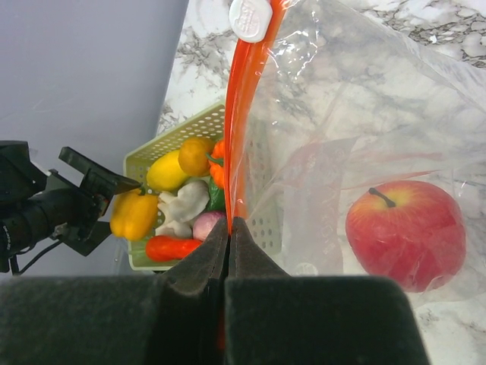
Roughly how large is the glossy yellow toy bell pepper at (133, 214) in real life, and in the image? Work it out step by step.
Physical size ≈ 8.3 cm
Edges: (126, 239), (141, 190)
Apparent size = √((141 - 126)² + (239 - 190)²) = 51 px
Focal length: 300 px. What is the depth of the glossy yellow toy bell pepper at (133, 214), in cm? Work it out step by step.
Distance from the camera = focal length · physical size / apparent size = 300 · 8.3 / 51 = 48.8 cm
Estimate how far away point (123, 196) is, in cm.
48.3
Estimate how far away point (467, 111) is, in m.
0.272
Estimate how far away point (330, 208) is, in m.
0.360
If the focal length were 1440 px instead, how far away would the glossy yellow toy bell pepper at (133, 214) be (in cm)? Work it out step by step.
Distance from the camera = focal length · physical size / apparent size = 1440 · 8.3 / 51 = 234.4 cm
